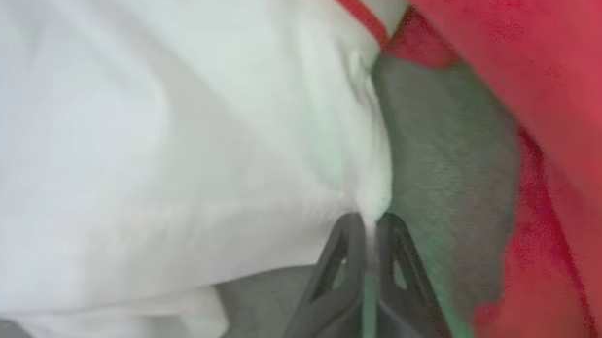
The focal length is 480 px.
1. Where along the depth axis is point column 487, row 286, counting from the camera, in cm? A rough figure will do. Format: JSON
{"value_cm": 11}
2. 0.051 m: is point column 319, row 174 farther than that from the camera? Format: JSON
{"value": true}
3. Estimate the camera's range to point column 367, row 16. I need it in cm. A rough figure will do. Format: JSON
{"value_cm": 10}
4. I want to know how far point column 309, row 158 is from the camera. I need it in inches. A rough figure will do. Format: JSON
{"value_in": 4}
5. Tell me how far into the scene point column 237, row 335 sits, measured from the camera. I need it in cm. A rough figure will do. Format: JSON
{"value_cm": 11}
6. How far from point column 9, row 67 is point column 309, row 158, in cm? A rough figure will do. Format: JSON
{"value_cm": 6}
